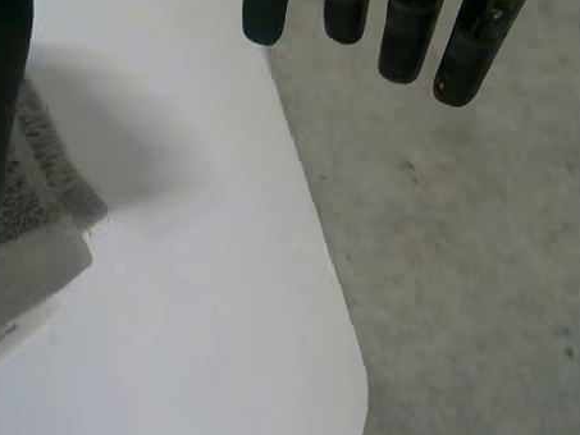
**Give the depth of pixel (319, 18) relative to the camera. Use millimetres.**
About 523 millimetres.

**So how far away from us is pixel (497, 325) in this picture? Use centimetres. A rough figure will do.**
About 55 centimetres.

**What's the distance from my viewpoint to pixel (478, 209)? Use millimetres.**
About 529 millimetres.

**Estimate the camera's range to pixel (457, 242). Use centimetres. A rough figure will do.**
About 54 centimetres.

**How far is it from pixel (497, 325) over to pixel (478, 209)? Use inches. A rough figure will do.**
About 5 inches.

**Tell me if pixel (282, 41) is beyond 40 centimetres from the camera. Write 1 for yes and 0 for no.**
1

